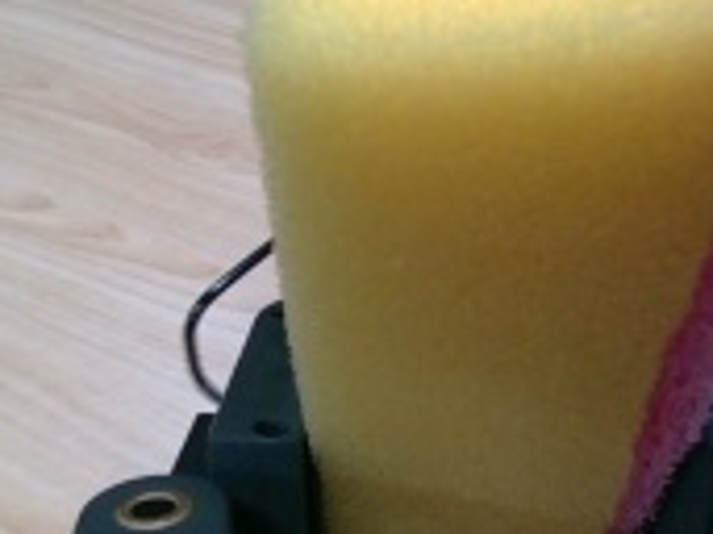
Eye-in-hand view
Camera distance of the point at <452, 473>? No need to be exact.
7 centimetres
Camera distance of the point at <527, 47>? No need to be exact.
5 centimetres
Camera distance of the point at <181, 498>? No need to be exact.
7 centimetres
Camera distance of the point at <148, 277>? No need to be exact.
32 centimetres
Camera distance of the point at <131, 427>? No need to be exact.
27 centimetres
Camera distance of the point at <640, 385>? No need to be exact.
6 centimetres
